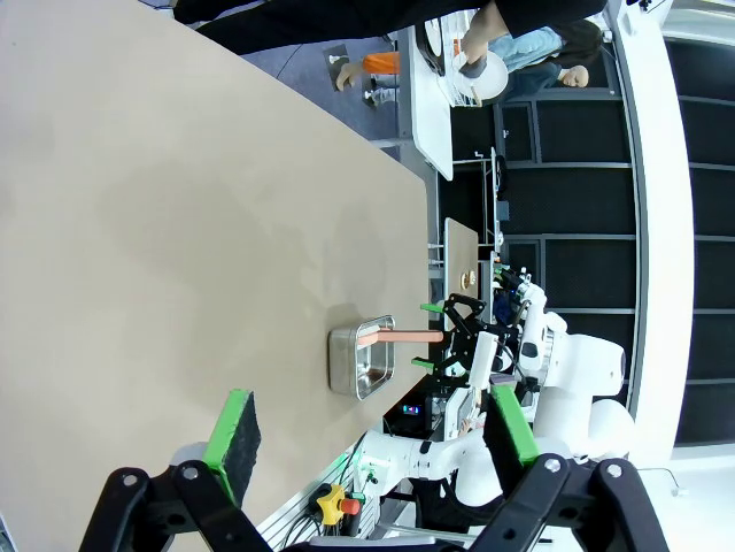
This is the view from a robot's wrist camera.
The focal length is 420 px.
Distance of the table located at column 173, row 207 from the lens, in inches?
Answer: 14.5
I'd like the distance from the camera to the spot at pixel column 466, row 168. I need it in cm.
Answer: 467.9
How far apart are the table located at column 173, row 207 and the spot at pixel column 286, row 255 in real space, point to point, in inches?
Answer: 8.0
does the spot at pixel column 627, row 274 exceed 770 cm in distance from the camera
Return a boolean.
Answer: False
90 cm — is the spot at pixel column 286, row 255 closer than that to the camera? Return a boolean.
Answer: True
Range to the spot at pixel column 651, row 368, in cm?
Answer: 358.9
